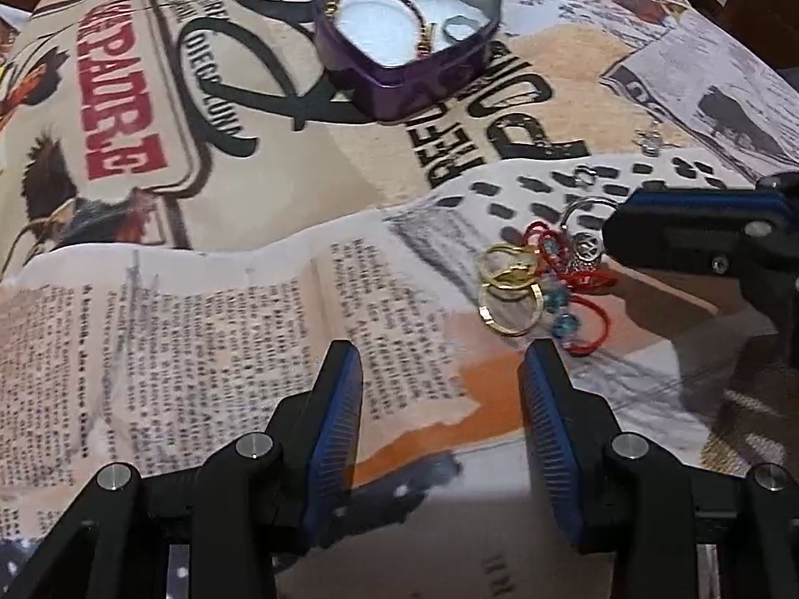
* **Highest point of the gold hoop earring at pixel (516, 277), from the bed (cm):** 2.0
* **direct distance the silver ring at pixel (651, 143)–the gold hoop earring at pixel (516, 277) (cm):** 10.5
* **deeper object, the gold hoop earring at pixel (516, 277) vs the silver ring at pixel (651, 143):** silver ring
